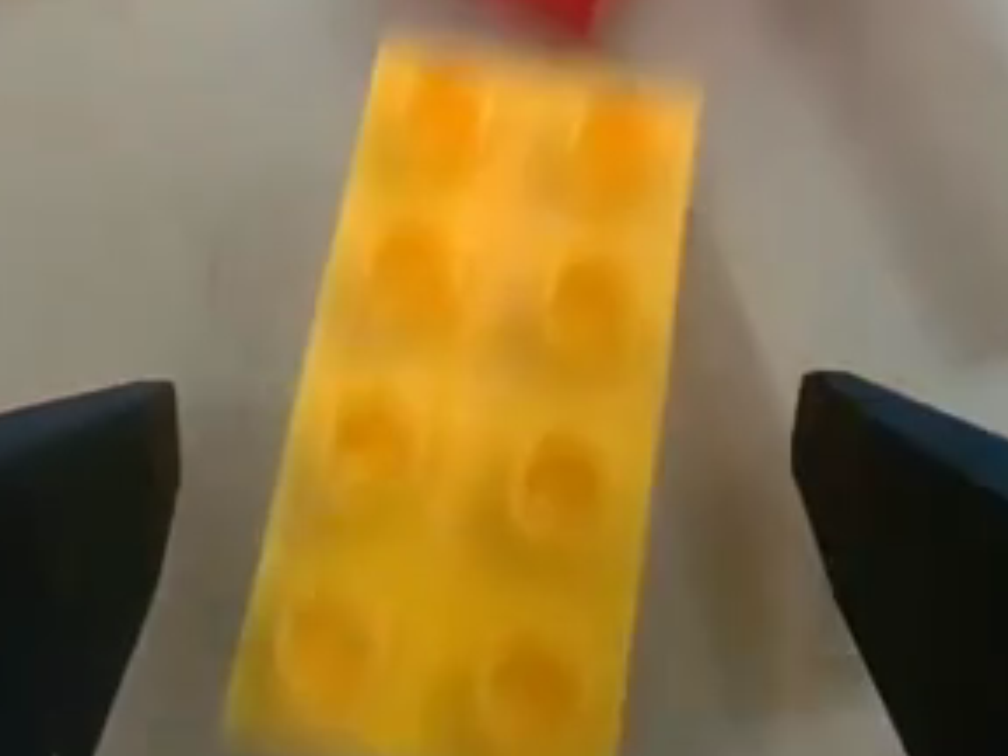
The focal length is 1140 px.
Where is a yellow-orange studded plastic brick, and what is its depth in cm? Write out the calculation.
Pixel: (460, 512)
Endpoints: (302, 386), (655, 457)
Apparent span = √((655 − 302)² + (457 − 386)²) = 360 px
Actual span ≈ 3.0 cm
Depth = focal length × actual span / apparent span = 1140 × 3.0 / 360 = 9.5 cm
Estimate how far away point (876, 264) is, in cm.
12.3
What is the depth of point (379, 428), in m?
0.10
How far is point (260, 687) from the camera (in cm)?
9.0
